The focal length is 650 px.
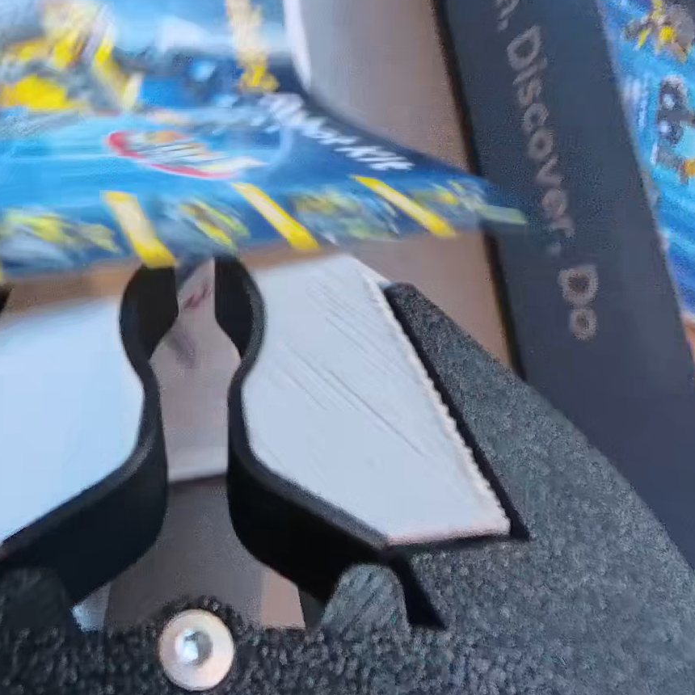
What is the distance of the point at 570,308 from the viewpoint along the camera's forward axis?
0.207 meters

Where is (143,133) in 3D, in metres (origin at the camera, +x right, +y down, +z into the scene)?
(-0.049, -0.053, 0.145)

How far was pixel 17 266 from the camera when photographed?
78 mm

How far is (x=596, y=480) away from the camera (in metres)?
0.081

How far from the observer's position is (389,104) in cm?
21.6

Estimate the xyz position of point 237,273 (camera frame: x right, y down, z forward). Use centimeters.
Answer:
(-1.8, -1.2, 10.0)

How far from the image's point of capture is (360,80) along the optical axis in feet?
0.691

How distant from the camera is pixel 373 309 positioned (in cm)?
9.7

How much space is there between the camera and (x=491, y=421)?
8.5cm

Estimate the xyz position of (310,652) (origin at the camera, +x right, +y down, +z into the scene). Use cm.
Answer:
(-0.4, 2.3, 5.7)

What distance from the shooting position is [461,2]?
22.0cm

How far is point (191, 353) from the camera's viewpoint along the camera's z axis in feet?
0.565
